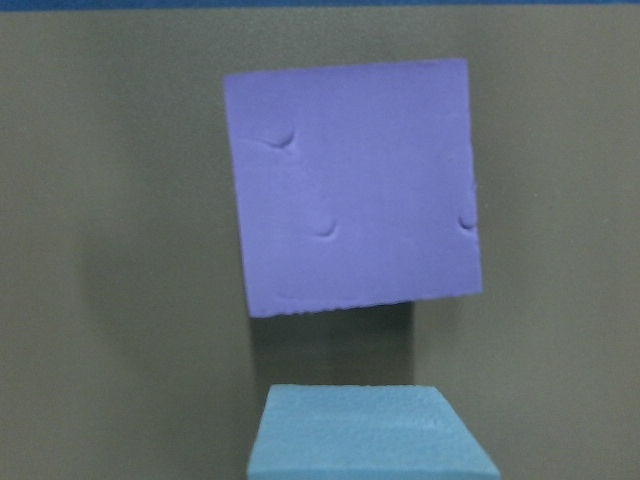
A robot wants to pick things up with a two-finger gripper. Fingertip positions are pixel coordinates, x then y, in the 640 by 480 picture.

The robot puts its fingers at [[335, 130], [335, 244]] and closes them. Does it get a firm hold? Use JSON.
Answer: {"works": false, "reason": "too_narrow"}

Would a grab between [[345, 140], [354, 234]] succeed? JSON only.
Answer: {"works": false, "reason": "too_narrow"}

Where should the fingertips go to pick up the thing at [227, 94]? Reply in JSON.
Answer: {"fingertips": [[314, 46], [369, 322]]}

